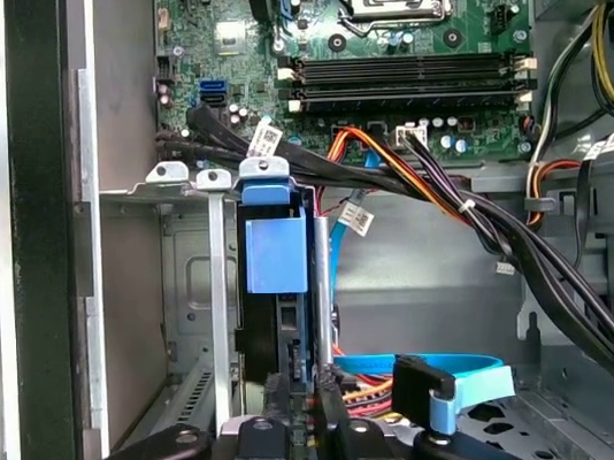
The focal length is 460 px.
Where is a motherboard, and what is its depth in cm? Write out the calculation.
Pixel: (390, 35)
Opposite edges: (156, 48), (530, 48)
Size in pixels = 530 - 156 = 374 px
True size ~ 24.4 cm
Distance = focal length * true size / size in pixels = 460 * 24.4 / 374 = 30.0 cm
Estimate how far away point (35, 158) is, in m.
0.145
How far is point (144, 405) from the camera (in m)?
0.247
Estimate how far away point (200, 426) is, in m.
0.217
